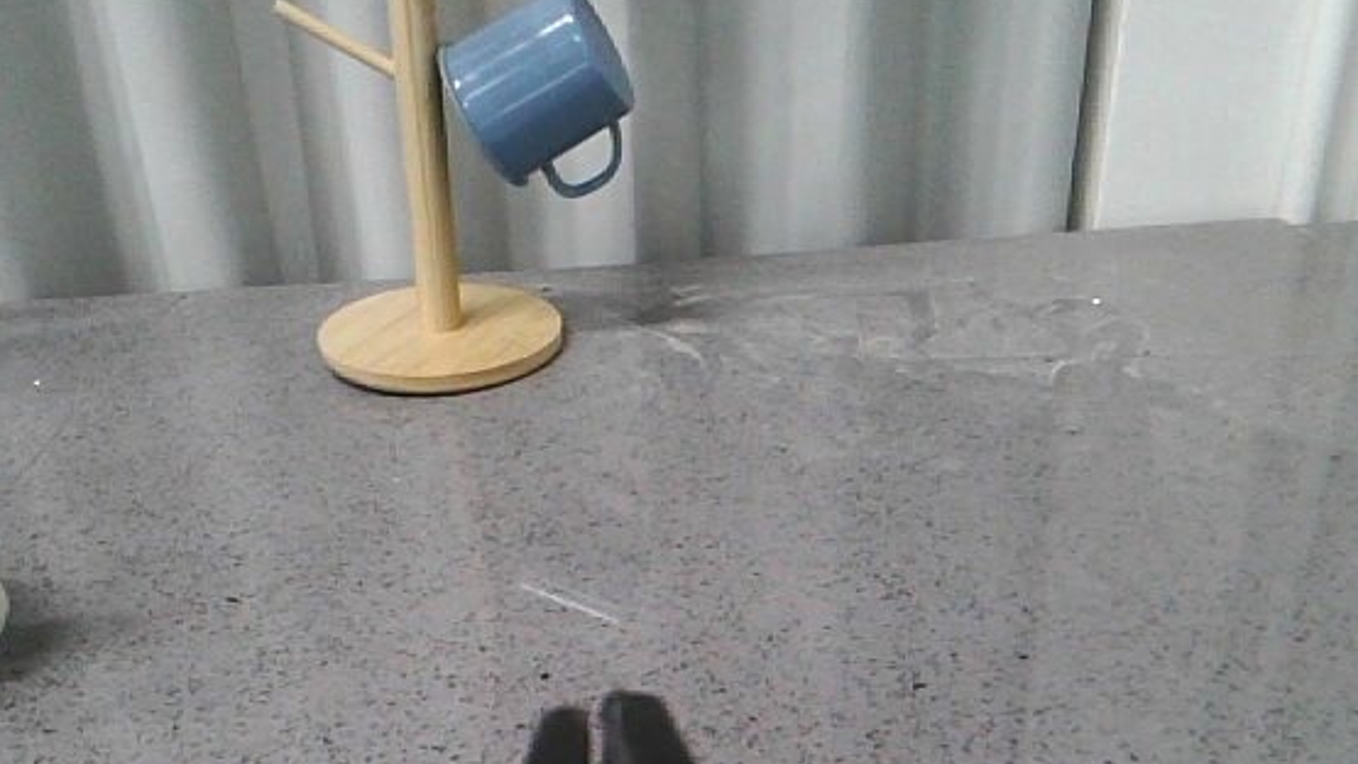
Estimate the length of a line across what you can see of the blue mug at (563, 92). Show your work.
True size ~ 7.7 cm
Edges: (479, 141), (620, 61)
Apparent size = sqrt((620 - 479)**2 + (141 - 61)**2) = 162 px
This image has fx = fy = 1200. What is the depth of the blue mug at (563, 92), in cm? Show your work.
Depth = focal length * true size / apparent size = 1200 * 7.7 / 162 = 57.0 cm
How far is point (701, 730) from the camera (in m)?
0.351
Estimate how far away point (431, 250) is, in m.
0.601
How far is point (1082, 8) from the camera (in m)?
0.703
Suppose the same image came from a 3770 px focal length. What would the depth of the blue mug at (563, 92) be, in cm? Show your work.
Depth = focal length * true size / apparent size = 3770 * 7.7 / 162 = 179.2 cm
